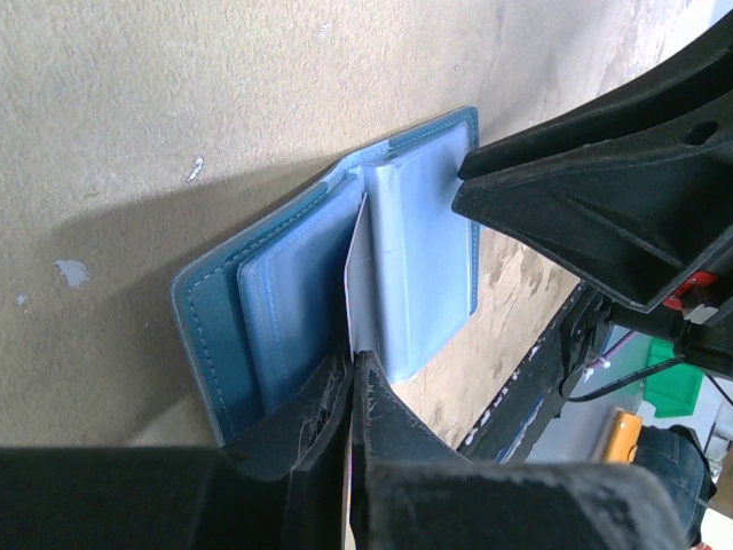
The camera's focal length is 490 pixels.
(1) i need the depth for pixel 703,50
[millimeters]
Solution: 155
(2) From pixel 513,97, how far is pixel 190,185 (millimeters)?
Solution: 171
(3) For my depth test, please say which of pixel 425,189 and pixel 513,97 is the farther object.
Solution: pixel 513,97
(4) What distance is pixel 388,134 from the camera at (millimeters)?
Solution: 175
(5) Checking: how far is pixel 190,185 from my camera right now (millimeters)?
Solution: 124
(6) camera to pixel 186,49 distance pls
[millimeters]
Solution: 113
